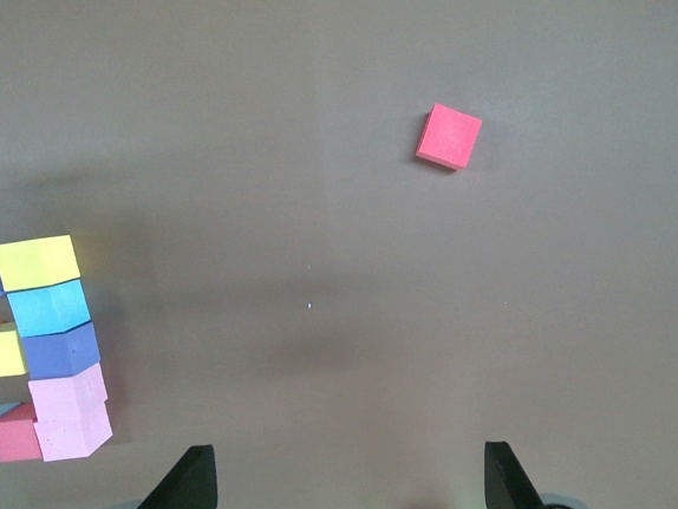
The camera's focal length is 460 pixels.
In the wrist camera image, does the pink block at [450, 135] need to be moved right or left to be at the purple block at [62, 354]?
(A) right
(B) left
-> B
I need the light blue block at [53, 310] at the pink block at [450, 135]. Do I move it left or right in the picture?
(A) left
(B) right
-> B
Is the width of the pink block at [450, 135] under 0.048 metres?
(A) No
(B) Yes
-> A
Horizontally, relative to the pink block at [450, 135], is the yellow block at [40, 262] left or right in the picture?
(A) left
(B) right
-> A
